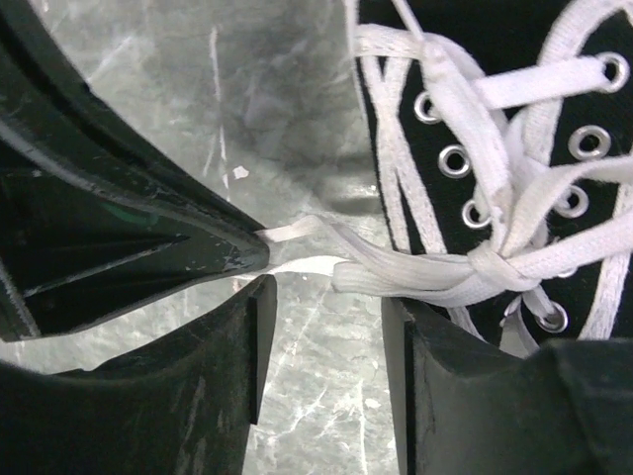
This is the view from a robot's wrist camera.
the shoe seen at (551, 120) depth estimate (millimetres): 98
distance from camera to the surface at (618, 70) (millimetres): 90
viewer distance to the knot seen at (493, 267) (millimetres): 99
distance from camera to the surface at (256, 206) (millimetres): 212
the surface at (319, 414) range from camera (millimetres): 260
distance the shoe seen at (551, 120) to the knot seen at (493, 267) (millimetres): 38
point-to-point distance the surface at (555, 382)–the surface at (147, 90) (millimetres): 220
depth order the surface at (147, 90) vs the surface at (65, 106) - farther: surface at (147, 90)
